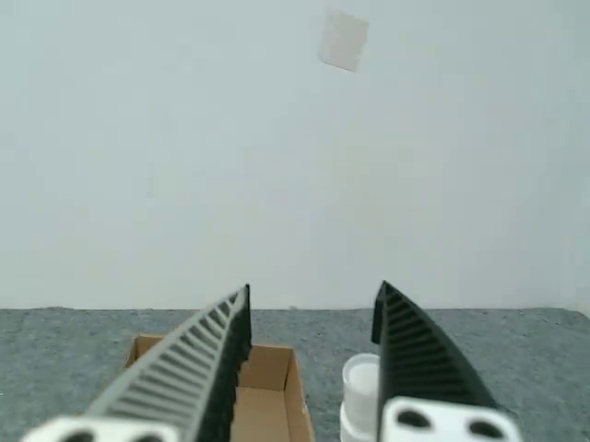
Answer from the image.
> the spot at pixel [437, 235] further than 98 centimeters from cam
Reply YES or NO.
NO
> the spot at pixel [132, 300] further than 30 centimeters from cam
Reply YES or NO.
YES
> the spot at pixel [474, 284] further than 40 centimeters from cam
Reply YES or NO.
YES
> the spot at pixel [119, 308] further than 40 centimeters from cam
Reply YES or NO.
YES
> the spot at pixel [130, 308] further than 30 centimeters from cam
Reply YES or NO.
YES
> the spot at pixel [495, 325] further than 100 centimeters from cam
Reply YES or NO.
NO
